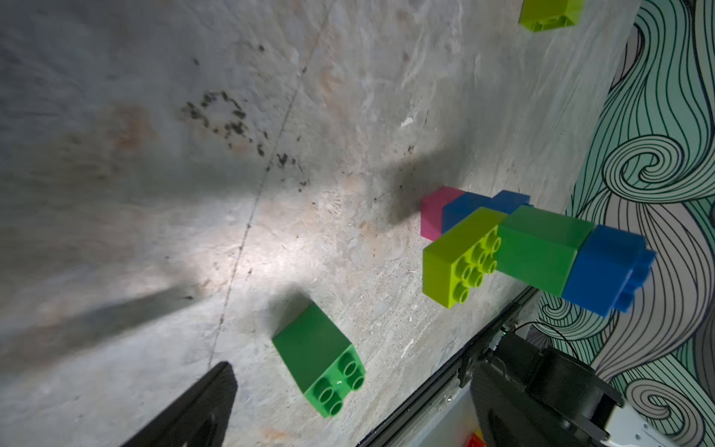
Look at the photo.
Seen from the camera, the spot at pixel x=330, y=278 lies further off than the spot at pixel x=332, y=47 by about 4.4 centimeters.
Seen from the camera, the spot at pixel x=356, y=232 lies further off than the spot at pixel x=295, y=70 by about 5.3 centimeters.
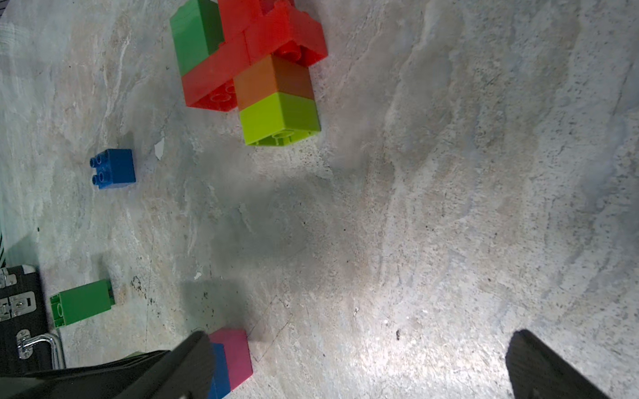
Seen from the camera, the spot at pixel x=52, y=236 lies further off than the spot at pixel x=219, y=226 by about 21.0 centimeters.
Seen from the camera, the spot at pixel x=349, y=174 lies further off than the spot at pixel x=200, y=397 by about 7.7 centimeters.
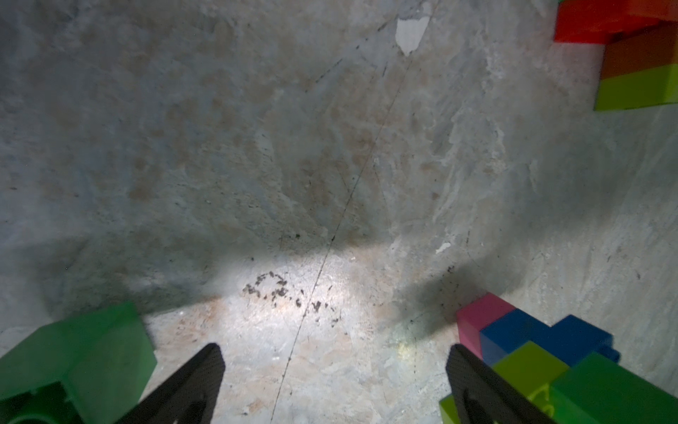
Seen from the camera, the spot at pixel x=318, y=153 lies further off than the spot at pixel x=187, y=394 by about 4.4 centimeters.
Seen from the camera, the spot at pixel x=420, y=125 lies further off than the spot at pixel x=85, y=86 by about 4.2 centimeters.
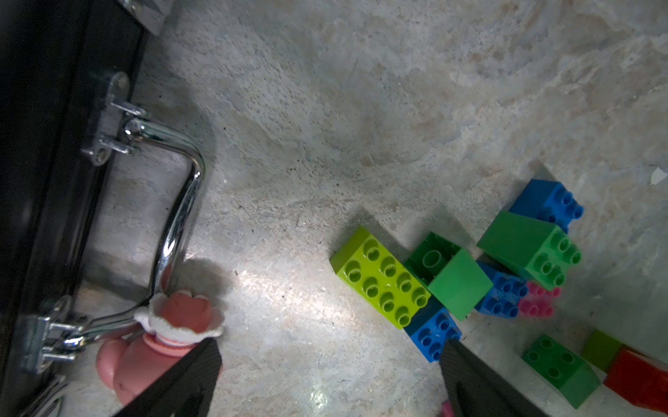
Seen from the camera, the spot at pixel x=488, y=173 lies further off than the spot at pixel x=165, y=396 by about 10.7 centimeters.
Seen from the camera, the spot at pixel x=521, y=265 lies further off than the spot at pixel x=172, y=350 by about 2.8 centimeters.
